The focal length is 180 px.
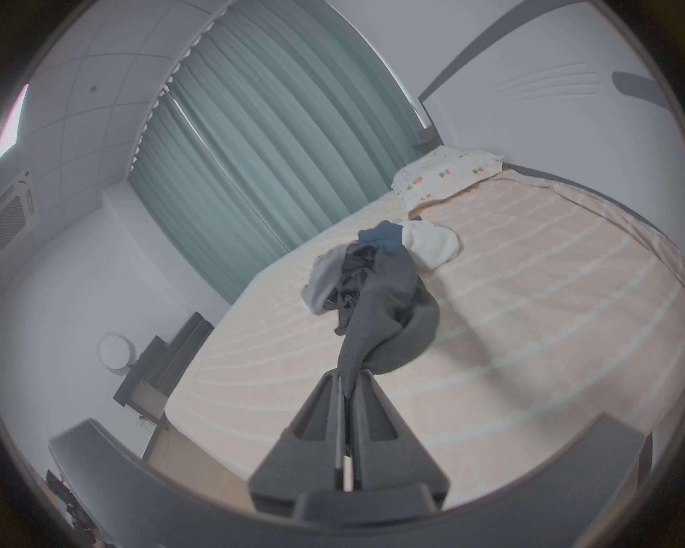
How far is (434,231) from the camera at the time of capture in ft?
1.323

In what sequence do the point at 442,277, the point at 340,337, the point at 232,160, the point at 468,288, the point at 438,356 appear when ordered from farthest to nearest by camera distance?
the point at 232,160
the point at 340,337
the point at 442,277
the point at 468,288
the point at 438,356

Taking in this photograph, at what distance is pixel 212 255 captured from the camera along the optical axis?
2.178m

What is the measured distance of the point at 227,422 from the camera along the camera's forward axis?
1.270 feet

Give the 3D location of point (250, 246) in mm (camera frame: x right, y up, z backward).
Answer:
(-1054, 319, -2007)

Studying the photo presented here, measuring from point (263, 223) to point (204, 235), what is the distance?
94.9 centimetres

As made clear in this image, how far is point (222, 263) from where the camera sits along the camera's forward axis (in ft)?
7.321

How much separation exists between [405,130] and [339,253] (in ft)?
4.624

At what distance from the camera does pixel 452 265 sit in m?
0.377

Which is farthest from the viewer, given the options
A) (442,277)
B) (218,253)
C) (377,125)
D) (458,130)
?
(218,253)

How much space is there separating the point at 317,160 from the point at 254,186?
2.210 ft

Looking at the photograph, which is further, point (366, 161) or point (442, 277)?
point (366, 161)

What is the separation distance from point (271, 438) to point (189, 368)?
108.5 cm

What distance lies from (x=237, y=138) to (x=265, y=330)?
1.732 meters

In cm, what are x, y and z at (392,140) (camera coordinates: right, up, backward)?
(41.4, 109.1, -128.5)

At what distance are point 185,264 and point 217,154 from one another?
176.4cm

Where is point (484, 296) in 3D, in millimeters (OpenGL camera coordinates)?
(249, -39, -273)

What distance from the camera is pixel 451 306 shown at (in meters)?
0.307

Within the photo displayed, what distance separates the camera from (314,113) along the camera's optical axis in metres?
1.181

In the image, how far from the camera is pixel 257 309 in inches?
37.39

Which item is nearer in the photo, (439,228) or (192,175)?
(439,228)

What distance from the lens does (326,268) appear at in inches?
20.59

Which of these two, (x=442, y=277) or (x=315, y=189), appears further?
(x=315, y=189)
